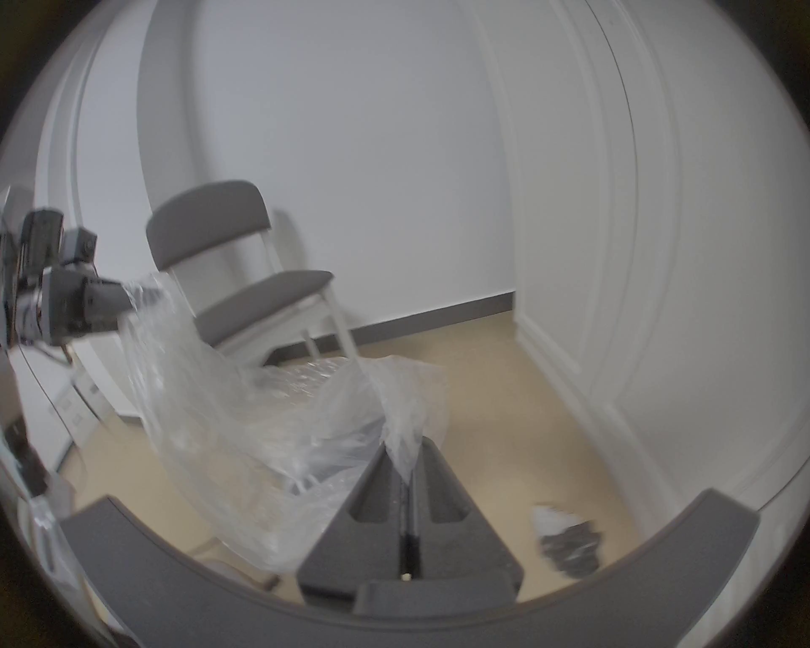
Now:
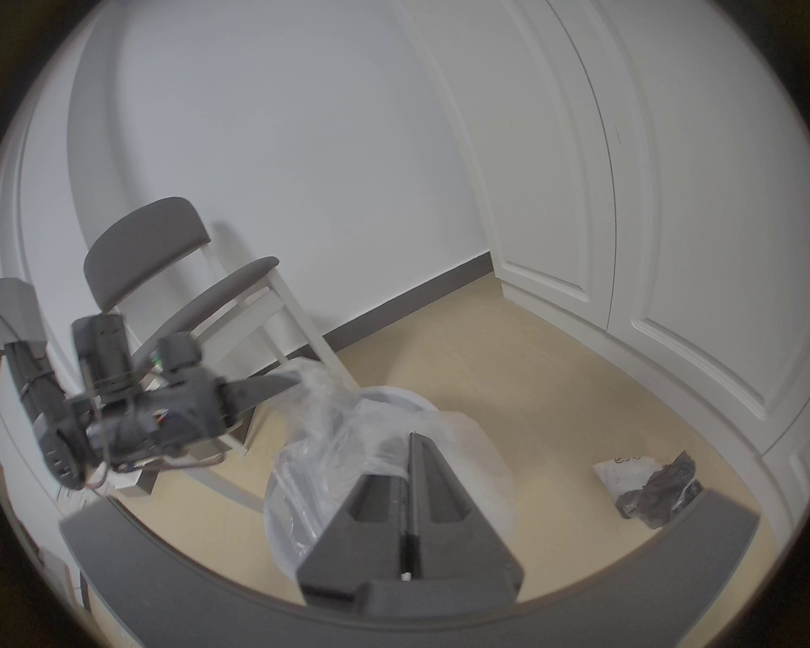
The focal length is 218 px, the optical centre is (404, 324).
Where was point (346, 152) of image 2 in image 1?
[408, 174]
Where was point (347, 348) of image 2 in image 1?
[368, 345]
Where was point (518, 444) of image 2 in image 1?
[483, 469]
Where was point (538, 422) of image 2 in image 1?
[505, 457]
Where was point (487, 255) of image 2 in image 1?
[512, 294]
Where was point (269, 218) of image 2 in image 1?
[326, 218]
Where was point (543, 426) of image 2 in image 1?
[508, 461]
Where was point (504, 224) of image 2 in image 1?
[530, 282]
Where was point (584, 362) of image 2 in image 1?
[561, 419]
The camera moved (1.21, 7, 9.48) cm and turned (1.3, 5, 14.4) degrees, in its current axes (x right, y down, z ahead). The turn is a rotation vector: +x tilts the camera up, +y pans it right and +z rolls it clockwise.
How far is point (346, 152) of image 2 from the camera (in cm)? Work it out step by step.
In image 1: (408, 174)
Lens distortion: too large to triangulate
Depth ≈ 57.8 cm
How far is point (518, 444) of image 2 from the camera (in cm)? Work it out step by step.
In image 1: (483, 469)
Lens distortion: too large to triangulate
Depth ≈ 34.5 cm
